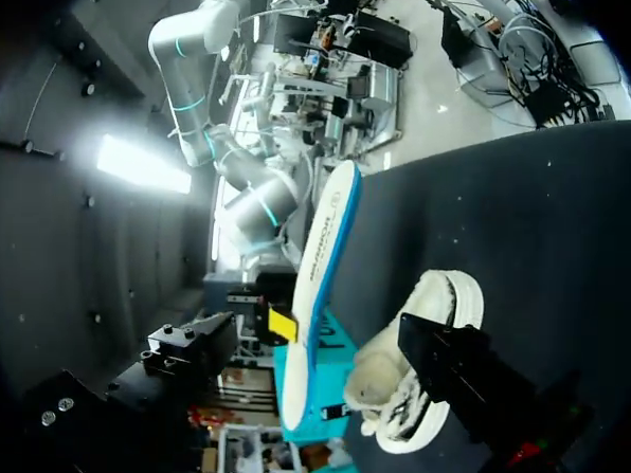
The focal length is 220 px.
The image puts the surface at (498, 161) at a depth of 0.17 m.
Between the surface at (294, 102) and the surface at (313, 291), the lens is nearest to the surface at (313, 291).
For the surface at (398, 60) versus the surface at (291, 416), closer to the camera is the surface at (291, 416).
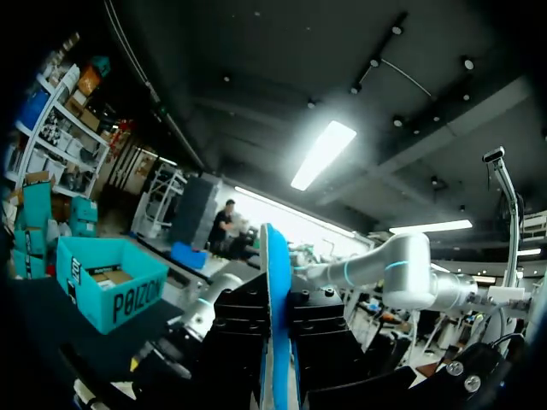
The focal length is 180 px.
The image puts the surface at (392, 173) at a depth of 2.52 m.
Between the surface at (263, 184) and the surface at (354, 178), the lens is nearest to the surface at (354, 178).
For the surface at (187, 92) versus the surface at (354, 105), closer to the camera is the surface at (354, 105).
